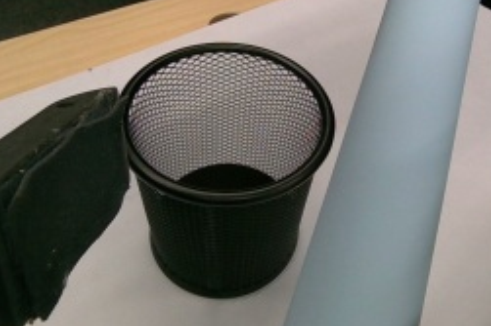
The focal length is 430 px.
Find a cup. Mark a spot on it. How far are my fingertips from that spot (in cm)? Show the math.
Where the fingertips would meet: pixel (341, 131), depth ~ 11.4 cm
Cup: pixel (227, 116), depth ~ 23.6 cm
Ahead = object depth - fingertip depth = 23.6 - 11.4 = 12.2 cm
Right of the fingertips ~ -5.2 cm
Down from the fingertips ~ 0.0 cm
Total distance = sqrt(ahead**2 + right**2 + down**2) = sqrt(12.2**2 + (-5.2)**2 + 0.0**2) = 13.3 cm
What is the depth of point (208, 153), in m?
0.253
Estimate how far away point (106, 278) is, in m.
0.217
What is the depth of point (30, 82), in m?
0.335
